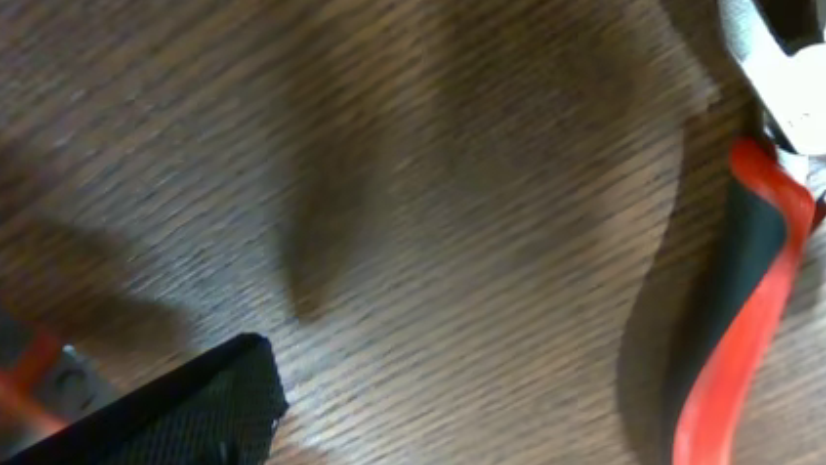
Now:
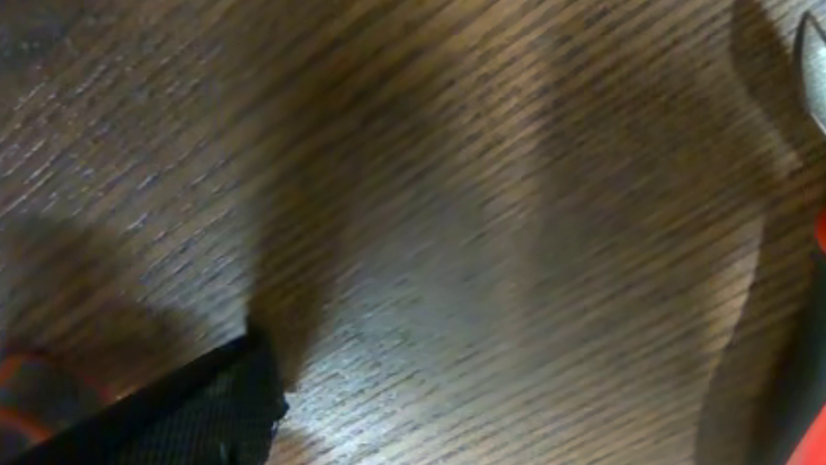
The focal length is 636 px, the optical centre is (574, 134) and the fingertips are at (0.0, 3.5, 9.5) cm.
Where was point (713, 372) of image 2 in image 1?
[634, 299]
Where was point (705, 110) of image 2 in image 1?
[632, 43]
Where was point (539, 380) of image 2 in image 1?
[471, 306]
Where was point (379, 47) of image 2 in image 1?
out of view
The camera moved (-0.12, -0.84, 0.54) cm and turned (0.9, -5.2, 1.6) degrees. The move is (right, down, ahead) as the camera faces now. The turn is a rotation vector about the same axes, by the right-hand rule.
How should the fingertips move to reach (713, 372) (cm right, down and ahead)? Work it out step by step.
In image 1: (634, 299)
Lens distortion: small
With the camera's turn undone = (634, 299) rotated by (-0.9, 5.2, -1.6) degrees = (698, 309)
Disparity in y = 309 - 372 = -63 px
Pixels from centre = 309 - 134 = 175 px
Depth = (focal length * move down - pixels from centre * move ahead) / disparity = (636 * (-0.84) - 175 * 0.54) / (-63) = (-534.24 - 94.5) / (-63) = -628.74 / (-63) = 10.0 cm
Right of the camera = (x - centre x) * depth / focal length = (713 - 574) * 10.0 / 636 = 2.2 cm
Down from the camera = (y - centre y) * depth / focal length = (372 - 134) * 10.0 / 636 = 3.7 cm
Offset = (right, down, depth) - fingertips = (2.2, 3.7, 10.0) - (0.0, 3.5, 9.5) = (2.2, 0.2, 0.5) cm
If I closed now, would that point be between the fingertips? maybe
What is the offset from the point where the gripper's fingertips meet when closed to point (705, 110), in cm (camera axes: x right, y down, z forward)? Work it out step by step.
In image 1: (632, 43)
Lens distortion: small
With the camera's turn undone = (632, 43) rotated by (-0.9, 5.2, -1.6) degrees = (688, 50)
Disparity in y = 50 - 110 = -60 px
Pixels from centre = 50 - 134 = -84 px
Depth = (focal length * move down - pixels from centre * move ahead) / disparity = (636 * (-0.84) - (-84) * 0.54) / (-60) = (-534.24 - (-45.36)) / (-60) = -488.88 / (-60) = 8.1 cm
Right of the camera = (x - centre x) * depth / focal length = (705 - 574) * 8.1 / 636 = 1.7 cm
Down from the camera = (y - centre y) * depth / focal length = (110 - 134) * 8.1 / 636 = -0.3 cm
Offset = (right, down, depth) - fingertips = (1.7, -0.3, 8.1) - (0.0, 3.5, 9.5) = (1.7, -3.8, -1.4) cm
If I closed now, would that point be between the fingertips? no
